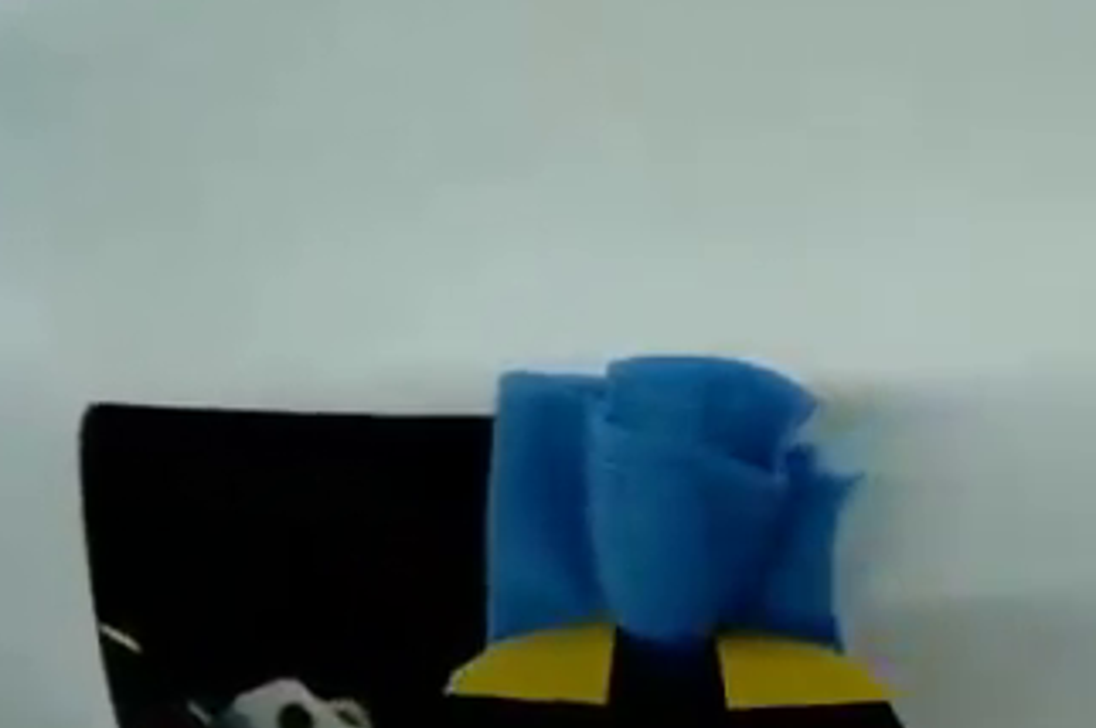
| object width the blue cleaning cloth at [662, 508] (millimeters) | 59 |
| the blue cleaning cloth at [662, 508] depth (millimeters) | 100 |
